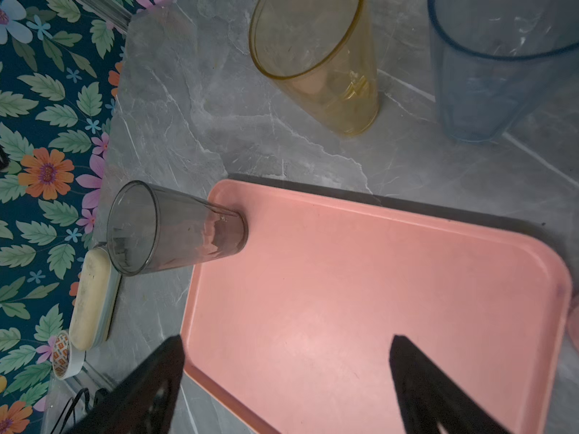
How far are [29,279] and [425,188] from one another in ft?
2.486

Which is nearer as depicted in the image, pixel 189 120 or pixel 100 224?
pixel 189 120

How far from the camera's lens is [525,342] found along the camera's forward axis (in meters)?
0.200

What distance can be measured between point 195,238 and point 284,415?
0.720 feet

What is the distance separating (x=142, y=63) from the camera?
49.4cm

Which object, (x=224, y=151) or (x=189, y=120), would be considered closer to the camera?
(x=224, y=151)

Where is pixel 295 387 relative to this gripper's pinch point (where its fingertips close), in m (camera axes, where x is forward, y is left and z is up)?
(0.189, -0.009, -0.135)

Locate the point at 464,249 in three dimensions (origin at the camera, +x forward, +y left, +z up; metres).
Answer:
(0.222, -0.154, -0.026)

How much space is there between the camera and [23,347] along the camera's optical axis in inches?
20.26

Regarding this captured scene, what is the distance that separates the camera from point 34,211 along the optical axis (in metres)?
0.496

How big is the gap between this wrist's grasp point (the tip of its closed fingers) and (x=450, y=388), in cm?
5.4

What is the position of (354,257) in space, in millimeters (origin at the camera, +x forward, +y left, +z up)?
(265, -69, -40)

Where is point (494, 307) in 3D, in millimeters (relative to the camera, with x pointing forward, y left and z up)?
(211, -169, -70)

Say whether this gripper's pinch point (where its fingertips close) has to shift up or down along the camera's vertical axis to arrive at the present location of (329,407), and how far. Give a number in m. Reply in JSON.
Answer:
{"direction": "down", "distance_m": 0.140}

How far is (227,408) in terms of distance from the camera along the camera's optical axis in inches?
12.39

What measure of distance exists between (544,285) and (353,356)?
0.167 meters

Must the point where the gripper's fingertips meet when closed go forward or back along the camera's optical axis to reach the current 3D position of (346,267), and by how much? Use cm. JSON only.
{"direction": "forward", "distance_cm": 17.2}

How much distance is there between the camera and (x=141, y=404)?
8.0 centimetres

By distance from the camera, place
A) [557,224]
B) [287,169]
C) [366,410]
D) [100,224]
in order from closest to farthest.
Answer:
1. [557,224]
2. [366,410]
3. [287,169]
4. [100,224]

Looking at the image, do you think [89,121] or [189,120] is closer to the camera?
[189,120]

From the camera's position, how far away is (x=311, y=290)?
11.20 inches

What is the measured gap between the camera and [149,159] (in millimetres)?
457

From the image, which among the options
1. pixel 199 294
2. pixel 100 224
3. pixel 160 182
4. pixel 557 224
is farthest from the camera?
pixel 100 224

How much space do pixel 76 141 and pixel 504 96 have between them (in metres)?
0.744

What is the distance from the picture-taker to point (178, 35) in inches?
17.45

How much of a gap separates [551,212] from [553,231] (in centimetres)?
1.4

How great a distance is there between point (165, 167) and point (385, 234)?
38.4cm
